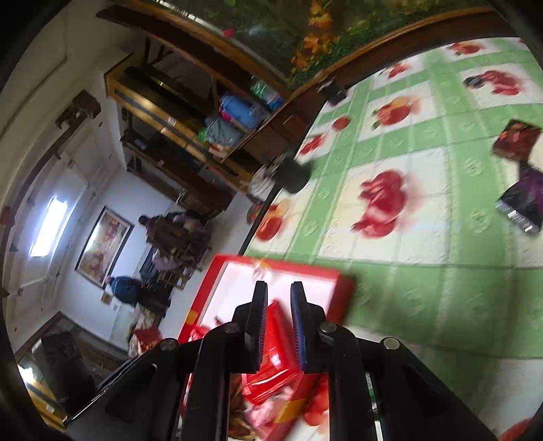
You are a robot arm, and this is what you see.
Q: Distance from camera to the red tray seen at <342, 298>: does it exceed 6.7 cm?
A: yes
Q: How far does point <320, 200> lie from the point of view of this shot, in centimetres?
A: 28.8 cm
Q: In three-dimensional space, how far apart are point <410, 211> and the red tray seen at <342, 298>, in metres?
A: 0.102 m
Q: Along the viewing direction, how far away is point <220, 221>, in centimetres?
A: 367.1 cm
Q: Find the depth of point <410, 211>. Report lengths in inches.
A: 6.5 in
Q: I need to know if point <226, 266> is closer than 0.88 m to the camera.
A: yes
